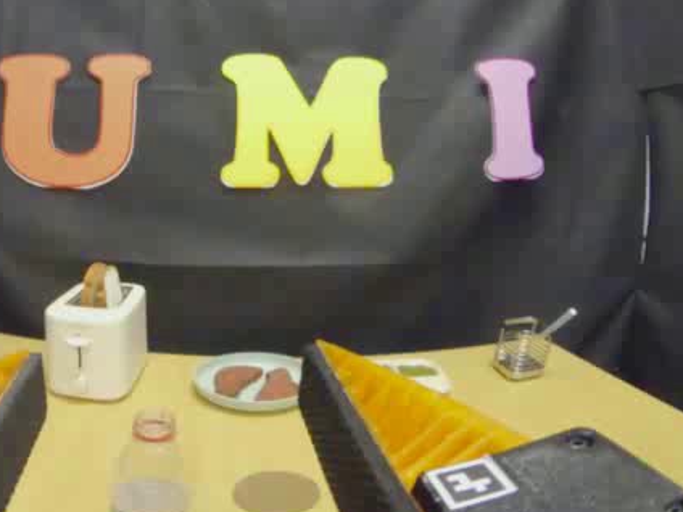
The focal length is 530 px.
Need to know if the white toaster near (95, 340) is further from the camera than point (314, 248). No
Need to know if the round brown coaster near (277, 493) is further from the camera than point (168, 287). No
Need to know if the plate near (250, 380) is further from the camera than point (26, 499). Yes
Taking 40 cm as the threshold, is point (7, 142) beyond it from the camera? Yes
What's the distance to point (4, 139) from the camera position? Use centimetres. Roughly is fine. The depth of point (4, 139) is 87 cm.
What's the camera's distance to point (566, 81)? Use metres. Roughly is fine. In camera coordinates, point (566, 81) has a depth of 1.17 m.
